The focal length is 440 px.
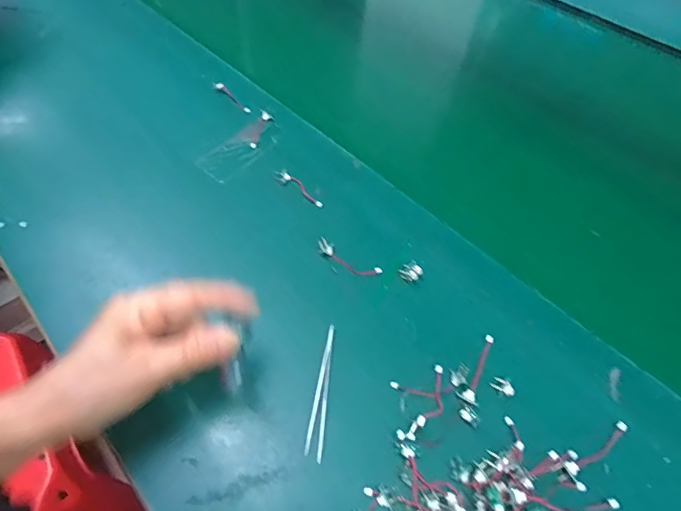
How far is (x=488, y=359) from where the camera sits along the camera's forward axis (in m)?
0.370

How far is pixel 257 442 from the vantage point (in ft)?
1.052

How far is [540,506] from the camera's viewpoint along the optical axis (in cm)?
30.0

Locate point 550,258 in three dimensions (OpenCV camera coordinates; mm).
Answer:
(437, 6, 986)

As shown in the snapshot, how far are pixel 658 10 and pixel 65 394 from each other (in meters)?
1.051

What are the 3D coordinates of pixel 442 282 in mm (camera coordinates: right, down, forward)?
(90, 25, 412)

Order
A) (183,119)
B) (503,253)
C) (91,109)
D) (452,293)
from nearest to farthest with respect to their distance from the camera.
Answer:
(452,293) → (91,109) → (183,119) → (503,253)

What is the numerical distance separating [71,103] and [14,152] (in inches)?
4.57

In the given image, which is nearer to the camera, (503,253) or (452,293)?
(452,293)

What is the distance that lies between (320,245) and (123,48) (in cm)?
50.2

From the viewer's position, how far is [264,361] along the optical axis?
372mm

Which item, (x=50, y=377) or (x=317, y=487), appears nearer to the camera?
(x=50, y=377)

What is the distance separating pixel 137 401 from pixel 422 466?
19.8cm

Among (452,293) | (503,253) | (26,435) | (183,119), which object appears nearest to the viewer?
(26,435)

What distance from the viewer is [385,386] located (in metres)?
0.351

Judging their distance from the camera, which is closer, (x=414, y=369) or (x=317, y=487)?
(x=317, y=487)

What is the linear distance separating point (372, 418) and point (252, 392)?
9.4cm

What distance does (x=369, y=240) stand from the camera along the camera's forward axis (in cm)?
42.9

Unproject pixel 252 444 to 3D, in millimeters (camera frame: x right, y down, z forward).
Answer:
(-65, 138, 319)

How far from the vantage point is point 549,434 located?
0.341m

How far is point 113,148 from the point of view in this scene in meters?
0.733

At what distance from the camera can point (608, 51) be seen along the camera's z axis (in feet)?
2.848

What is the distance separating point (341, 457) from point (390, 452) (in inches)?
1.39
